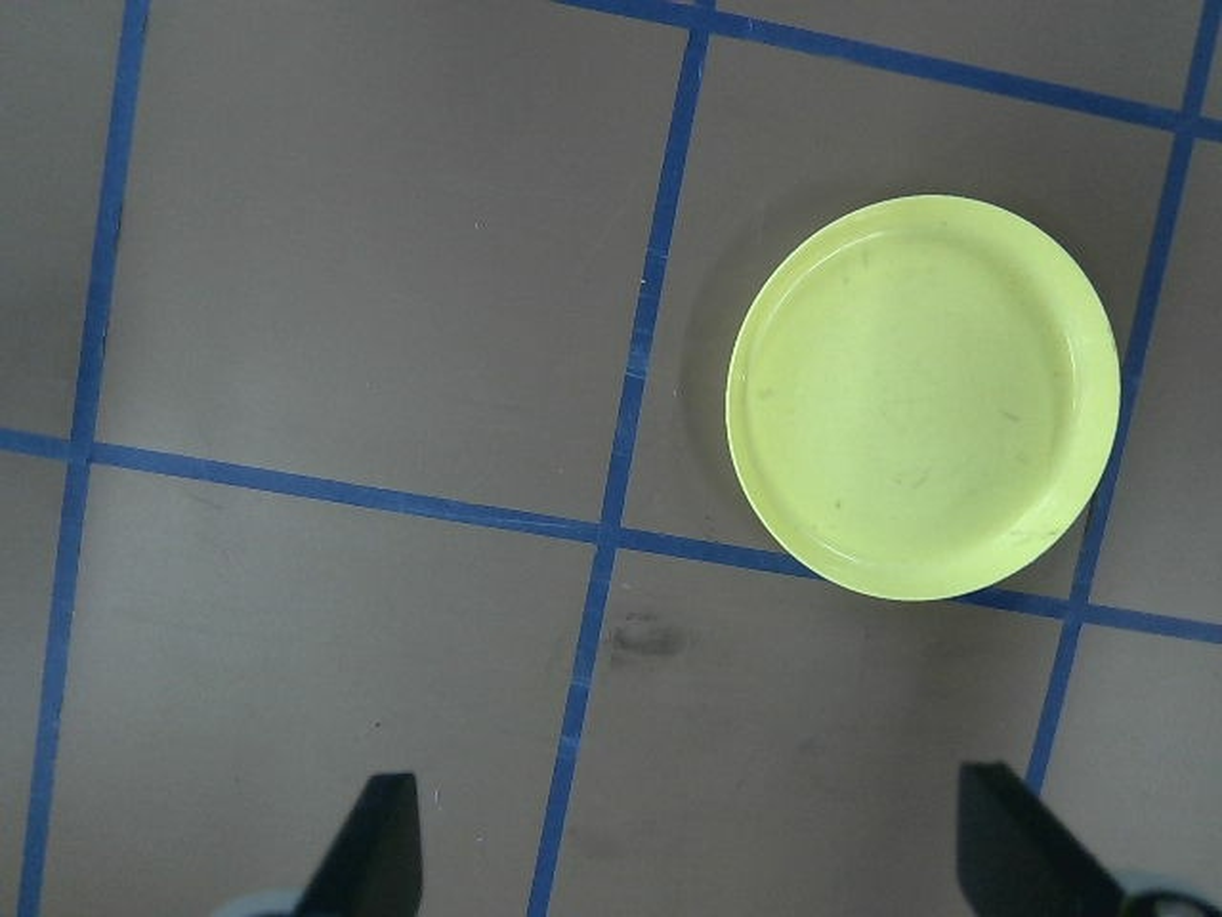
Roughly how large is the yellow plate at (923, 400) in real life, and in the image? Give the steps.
Physical span ≈ 18.6 cm
Edges: (831, 581), (1014, 214)
Apparent span = √((1014 − 831)² + (581 − 214)²) = 410 px
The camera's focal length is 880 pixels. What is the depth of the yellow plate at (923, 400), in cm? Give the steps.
Distance = focal length × physical span / apparent span = 880 × 18.6 / 410 = 39.9 cm
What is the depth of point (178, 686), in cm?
41.6
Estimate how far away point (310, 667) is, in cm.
41.9
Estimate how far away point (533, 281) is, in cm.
40.3
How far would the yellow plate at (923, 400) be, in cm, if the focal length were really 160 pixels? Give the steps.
Distance = focal length × physical span / apparent span = 160 × 18.6 / 410 = 7.3 cm
